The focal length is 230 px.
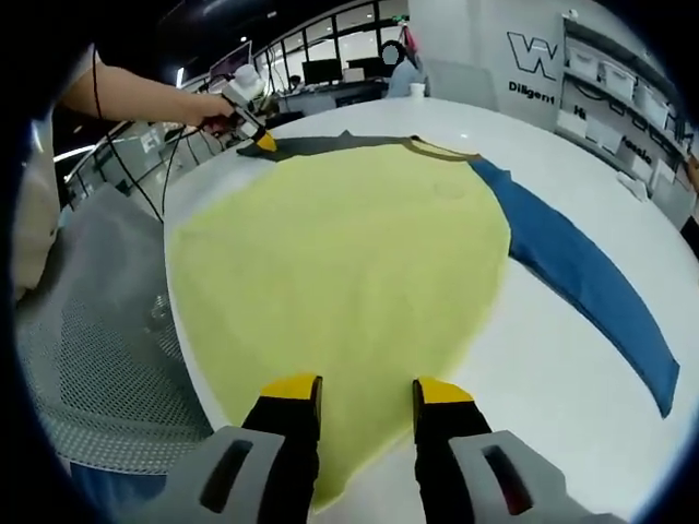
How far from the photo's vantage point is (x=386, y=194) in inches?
9.39

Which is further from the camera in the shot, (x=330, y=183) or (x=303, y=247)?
(x=330, y=183)

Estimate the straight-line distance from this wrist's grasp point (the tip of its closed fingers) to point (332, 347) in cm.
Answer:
3.2

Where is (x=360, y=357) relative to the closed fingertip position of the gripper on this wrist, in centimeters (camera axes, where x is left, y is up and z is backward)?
(1.2, 0.6, -0.4)

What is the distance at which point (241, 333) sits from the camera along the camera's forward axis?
149 mm

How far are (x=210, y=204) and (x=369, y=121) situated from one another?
430 mm

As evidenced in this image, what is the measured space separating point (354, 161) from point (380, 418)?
1.040ft

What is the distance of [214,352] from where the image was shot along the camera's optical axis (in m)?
0.141

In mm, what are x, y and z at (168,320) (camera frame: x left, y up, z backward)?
(190, -45, -165)

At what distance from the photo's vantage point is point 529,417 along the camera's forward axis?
0.301ft

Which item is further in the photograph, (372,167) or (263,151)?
(263,151)

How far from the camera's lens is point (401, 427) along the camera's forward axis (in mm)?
103

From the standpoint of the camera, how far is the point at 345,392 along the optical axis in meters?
0.118

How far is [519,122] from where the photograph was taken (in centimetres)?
59.4

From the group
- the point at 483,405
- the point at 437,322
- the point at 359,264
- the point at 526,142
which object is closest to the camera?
the point at 483,405

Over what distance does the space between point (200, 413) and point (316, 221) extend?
19.7 centimetres

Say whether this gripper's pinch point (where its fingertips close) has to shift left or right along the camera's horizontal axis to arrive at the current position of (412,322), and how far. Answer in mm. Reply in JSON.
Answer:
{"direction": "right", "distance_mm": 21}

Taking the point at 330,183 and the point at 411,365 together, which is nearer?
the point at 411,365

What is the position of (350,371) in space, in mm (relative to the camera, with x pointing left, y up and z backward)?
(7, -57, -126)

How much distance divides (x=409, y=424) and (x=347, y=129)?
0.550 meters

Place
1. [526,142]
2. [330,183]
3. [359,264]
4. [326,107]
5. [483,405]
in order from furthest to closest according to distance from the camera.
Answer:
[326,107] > [526,142] > [330,183] > [359,264] > [483,405]

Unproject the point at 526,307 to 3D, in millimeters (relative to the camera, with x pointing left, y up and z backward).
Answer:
(-124, -25, -141)

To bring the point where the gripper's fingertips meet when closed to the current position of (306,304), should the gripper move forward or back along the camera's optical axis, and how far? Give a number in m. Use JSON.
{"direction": "forward", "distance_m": 0.032}

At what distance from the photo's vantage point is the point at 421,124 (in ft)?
1.495

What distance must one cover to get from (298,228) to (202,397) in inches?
6.79

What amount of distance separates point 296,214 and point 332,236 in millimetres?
60

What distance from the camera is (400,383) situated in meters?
0.119
